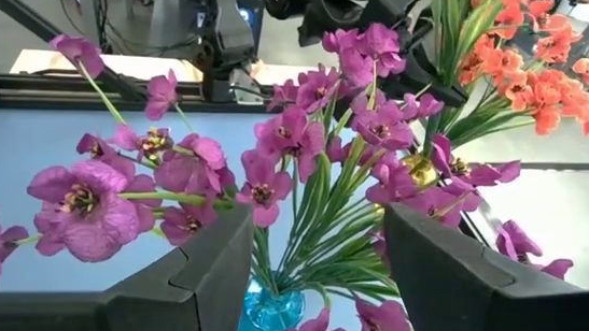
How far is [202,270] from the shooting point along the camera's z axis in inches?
2.56

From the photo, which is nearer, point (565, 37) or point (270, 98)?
point (565, 37)

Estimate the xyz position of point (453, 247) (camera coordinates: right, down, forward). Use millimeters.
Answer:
(34, 17, 74)

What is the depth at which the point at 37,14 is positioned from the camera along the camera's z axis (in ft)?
1.571

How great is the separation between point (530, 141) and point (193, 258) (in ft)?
9.673

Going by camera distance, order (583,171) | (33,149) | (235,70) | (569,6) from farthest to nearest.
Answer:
(569,6) → (583,171) → (235,70) → (33,149)

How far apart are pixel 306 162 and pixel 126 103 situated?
20.89 inches

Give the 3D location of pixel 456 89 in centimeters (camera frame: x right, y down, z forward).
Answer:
(16.3, -7.7, 35.1)

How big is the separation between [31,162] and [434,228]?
0.573m

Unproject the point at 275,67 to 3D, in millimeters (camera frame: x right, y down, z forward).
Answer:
(-44, -227, 802)

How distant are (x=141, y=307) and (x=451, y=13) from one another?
35.7cm

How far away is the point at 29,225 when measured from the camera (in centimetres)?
42.6

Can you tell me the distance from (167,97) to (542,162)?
2711 mm

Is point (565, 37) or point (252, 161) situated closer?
point (252, 161)

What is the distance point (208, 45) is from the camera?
1.837 ft

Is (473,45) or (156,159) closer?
(156,159)

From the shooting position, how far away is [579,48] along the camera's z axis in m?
2.670

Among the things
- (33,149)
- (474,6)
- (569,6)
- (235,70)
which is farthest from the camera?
(569,6)

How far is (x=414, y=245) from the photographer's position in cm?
8.6

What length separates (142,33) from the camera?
2.062 meters

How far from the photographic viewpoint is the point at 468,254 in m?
0.071

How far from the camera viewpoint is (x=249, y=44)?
22.55 inches
